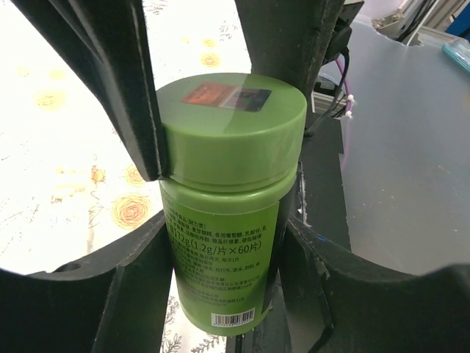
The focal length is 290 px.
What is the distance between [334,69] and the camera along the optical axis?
488 millimetres

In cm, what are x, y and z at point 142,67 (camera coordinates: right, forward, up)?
(-1.9, 6.3, 2.4)

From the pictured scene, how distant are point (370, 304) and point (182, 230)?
0.200 ft

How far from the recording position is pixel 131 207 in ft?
0.942

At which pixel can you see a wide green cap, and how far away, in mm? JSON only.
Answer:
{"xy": [231, 129], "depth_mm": 73}

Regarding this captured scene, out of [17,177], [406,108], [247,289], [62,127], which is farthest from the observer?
[406,108]

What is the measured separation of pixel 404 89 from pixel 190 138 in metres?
0.564

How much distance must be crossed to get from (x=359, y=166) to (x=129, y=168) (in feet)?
0.967

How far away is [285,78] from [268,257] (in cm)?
6.4

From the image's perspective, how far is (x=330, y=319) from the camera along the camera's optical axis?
2.66 inches

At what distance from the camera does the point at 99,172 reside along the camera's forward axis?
298mm

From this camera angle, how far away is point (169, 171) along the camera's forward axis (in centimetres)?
8.4

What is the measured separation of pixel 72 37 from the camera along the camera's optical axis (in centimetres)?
7.9

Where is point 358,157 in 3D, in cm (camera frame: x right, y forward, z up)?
(17.9, 39.6, 3.0)

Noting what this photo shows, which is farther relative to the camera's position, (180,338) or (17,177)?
(17,177)

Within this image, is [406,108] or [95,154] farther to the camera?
[406,108]

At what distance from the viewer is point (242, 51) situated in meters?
0.455

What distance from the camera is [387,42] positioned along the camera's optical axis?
58.2 cm
